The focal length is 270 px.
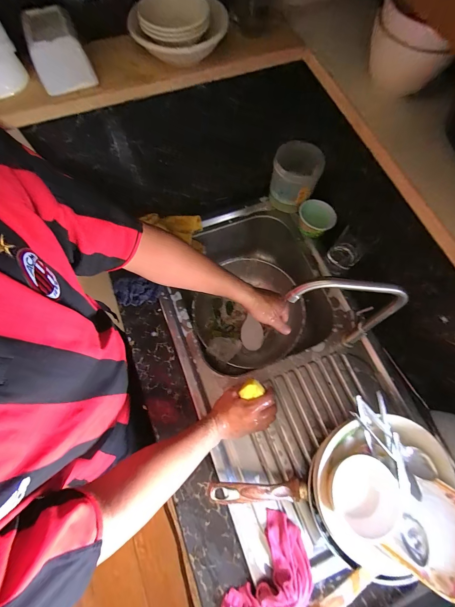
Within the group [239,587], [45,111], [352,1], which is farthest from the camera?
[239,587]

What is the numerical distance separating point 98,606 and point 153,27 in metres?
1.843

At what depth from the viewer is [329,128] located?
1.793 ft

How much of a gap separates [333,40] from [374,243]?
0.350m

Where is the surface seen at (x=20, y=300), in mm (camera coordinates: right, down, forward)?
(-182, -2, 239)

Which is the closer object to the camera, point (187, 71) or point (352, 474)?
point (187, 71)

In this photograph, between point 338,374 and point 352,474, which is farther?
point 338,374

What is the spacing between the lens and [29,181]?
9.98 inches

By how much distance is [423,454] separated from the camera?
41.1cm

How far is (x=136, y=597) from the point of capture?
109.1 cm

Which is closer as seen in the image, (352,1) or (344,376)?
(352,1)

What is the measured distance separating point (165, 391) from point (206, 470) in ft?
0.574

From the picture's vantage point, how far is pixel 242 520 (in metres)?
0.471

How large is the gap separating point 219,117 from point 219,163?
0.339 feet

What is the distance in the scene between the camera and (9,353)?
22.0 centimetres

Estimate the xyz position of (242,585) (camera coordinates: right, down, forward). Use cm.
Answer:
(2.6, 49.5, 43.8)

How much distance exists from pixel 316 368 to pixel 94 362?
0.444 m

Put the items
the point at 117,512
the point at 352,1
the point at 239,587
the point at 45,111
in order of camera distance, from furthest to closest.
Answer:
the point at 239,587 > the point at 352,1 > the point at 45,111 > the point at 117,512

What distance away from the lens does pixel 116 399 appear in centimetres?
42.6

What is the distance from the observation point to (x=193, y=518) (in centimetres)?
47.5

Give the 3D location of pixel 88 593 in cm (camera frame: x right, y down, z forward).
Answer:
(-60.4, 126.4, 110.0)

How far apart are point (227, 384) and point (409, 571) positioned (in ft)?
1.315

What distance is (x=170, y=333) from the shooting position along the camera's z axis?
1.989ft
